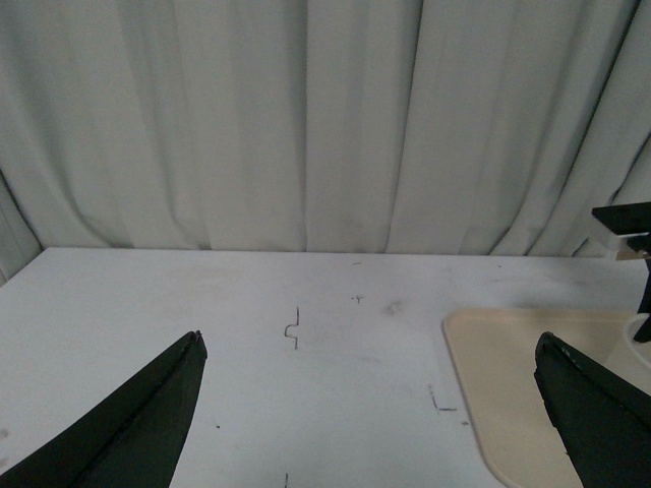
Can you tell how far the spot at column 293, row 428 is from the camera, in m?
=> The spot at column 293, row 428 lies at roughly 0.360 meters from the camera.
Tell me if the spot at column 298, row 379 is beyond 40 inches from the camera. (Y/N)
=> N.
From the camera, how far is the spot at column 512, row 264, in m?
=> Seen from the camera, the spot at column 512, row 264 lies at a depth of 0.599 meters.
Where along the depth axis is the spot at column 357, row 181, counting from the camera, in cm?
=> The camera is separated from the spot at column 357, row 181 by 52.7 centimeters.
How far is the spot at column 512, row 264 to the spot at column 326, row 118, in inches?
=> The actual distance between the spot at column 512, row 264 and the spot at column 326, row 118 is close to 13.8 inches.
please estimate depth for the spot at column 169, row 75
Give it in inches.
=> From where the picture was taken, the spot at column 169, row 75 is about 18.1 inches away.
